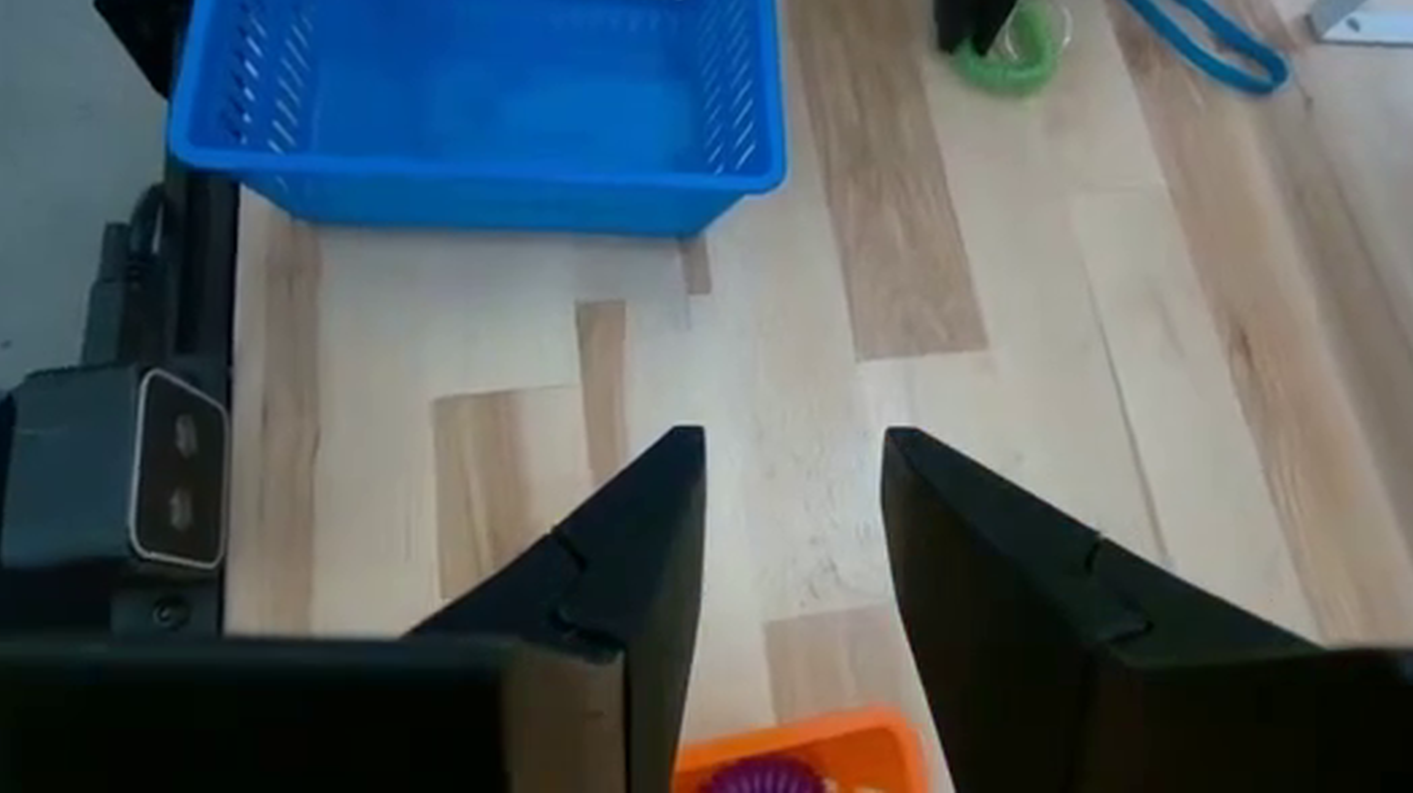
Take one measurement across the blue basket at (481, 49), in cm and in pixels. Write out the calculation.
Physical size ≈ 15.2 cm
Edge pixels: (194, 8), (779, 66)
Size in pixels = √((779 - 194)² + (66 - 8)²) = 588 px
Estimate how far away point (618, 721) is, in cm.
5.9
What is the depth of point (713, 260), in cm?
28.6
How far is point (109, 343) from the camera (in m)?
0.206
